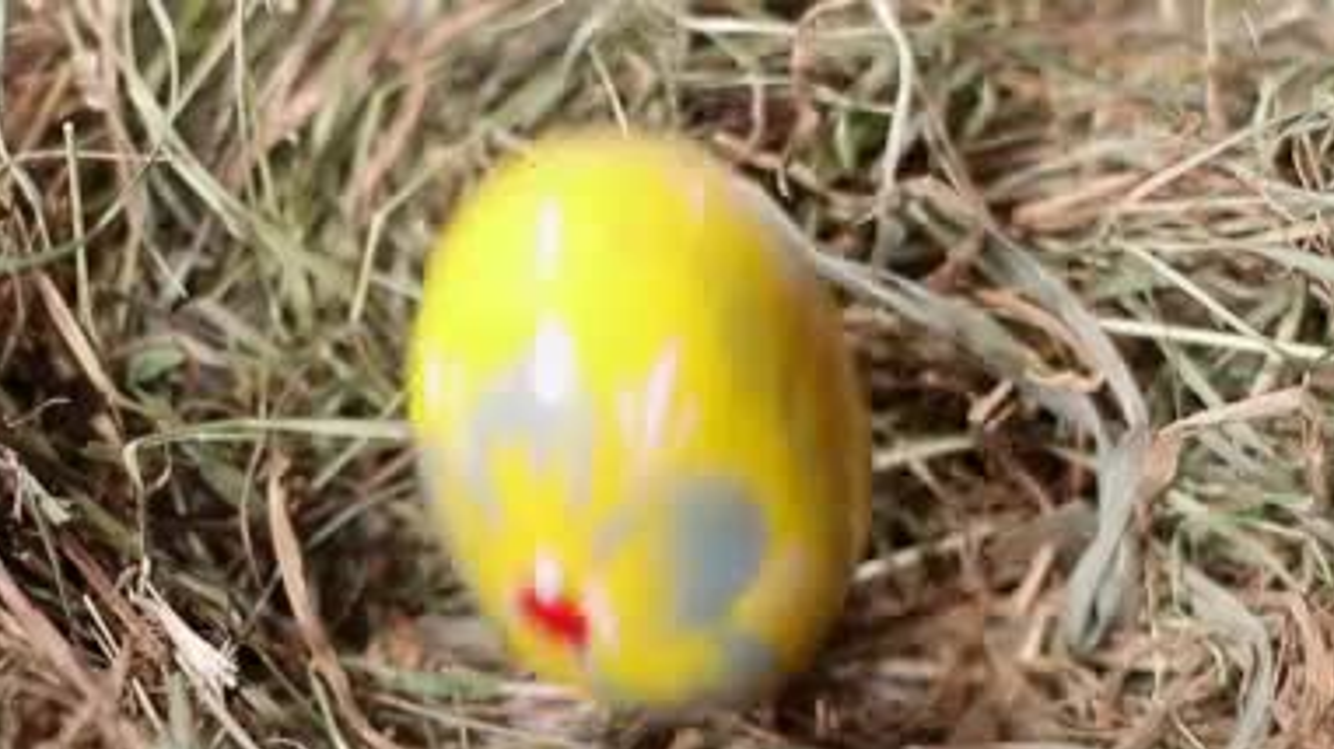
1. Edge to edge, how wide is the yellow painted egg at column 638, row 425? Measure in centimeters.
4.2 centimetres
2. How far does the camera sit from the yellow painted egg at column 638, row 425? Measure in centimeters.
33.4 centimetres
